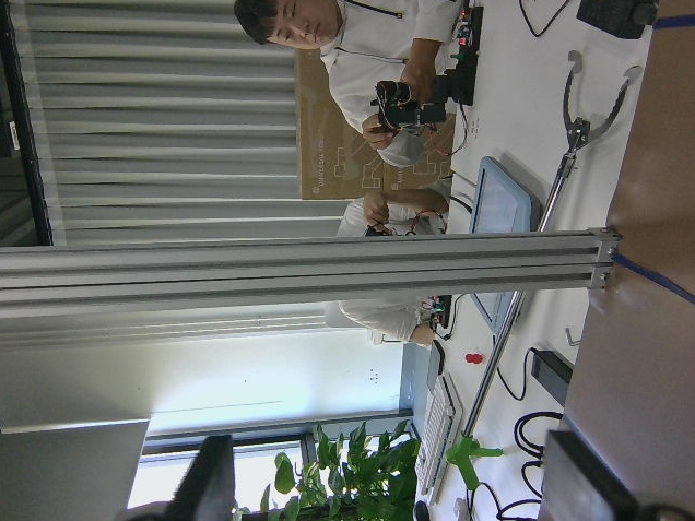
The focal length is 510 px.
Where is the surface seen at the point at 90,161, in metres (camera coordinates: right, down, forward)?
(-1.640, -0.634, 3.239)

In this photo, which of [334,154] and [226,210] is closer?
[334,154]

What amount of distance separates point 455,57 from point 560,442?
114.4 centimetres

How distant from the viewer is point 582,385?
642 mm

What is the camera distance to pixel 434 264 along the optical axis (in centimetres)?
53.1

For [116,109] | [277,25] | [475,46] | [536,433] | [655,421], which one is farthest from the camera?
[116,109]

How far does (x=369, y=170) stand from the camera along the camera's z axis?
9.942 ft

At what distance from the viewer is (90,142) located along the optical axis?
3202 mm

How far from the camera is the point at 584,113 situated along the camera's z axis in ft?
2.418

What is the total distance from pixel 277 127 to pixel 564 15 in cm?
273.5

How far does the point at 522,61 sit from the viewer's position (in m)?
0.900

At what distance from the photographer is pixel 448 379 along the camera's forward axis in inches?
51.51

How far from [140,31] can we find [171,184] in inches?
36.65

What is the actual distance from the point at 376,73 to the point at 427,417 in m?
0.996

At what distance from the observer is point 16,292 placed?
464mm

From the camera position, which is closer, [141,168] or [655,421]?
[655,421]

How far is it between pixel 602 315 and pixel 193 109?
310.1 cm

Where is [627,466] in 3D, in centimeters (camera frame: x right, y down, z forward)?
(31.4, 23.1, 56.6)

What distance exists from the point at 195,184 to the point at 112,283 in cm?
306.1

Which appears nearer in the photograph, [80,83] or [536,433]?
[536,433]

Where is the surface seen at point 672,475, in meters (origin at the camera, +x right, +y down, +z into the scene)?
(0.325, 0.215, 0.503)

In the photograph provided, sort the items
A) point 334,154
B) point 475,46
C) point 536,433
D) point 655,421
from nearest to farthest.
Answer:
point 655,421 < point 536,433 < point 475,46 < point 334,154

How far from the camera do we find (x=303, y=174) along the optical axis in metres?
2.986
